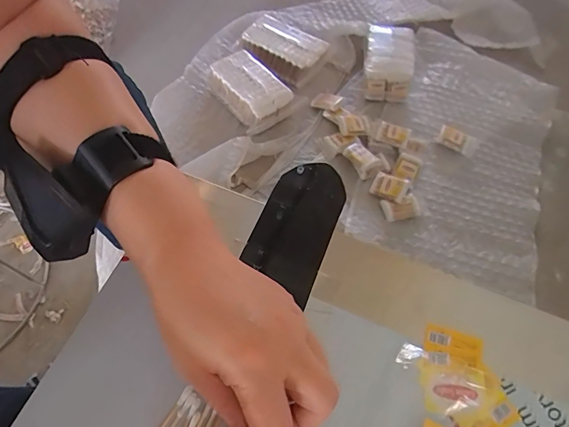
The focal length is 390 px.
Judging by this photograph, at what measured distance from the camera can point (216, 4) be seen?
1.46m

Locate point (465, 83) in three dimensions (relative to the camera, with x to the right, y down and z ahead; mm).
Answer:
(467, -336, 1026)

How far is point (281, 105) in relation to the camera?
0.89 metres

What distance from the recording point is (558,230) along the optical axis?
2.824 feet

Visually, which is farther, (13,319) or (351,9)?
(351,9)

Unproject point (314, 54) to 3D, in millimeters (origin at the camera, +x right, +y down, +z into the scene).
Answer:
(74, -398, 975)

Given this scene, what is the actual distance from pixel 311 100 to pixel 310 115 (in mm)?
36

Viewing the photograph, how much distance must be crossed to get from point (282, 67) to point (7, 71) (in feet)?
2.62

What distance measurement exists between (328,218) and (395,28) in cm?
91.5

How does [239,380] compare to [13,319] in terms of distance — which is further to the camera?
[13,319]

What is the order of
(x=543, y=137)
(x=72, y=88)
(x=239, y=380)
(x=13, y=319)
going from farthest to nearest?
(x=543, y=137)
(x=13, y=319)
(x=72, y=88)
(x=239, y=380)

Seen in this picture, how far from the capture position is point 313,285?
0.30 meters

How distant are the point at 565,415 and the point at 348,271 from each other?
16.5 cm

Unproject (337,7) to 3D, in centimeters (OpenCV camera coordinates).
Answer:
(15.7, -61.6, 116.7)

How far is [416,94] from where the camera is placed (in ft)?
3.36

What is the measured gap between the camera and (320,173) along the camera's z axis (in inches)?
13.71

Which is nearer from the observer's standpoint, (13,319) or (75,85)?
(75,85)

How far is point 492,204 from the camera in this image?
87.7cm

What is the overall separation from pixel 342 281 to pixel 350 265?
0.01m

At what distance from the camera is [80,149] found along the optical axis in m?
0.24

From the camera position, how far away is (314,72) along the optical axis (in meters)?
1.02

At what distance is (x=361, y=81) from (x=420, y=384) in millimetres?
866

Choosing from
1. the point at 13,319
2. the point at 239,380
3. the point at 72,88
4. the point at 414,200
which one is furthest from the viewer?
the point at 414,200
